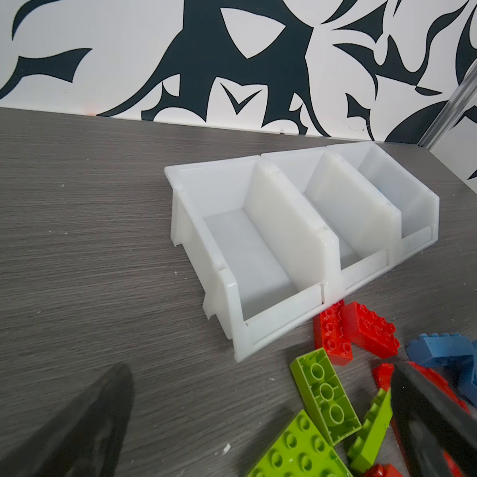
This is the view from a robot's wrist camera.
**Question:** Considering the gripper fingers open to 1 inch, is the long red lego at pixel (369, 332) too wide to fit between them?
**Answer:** Yes.

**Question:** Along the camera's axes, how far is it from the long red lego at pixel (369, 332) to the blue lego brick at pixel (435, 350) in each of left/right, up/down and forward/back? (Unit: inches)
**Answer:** Right 2.8 inches, down 0.8 inches and forward 0.2 inches.

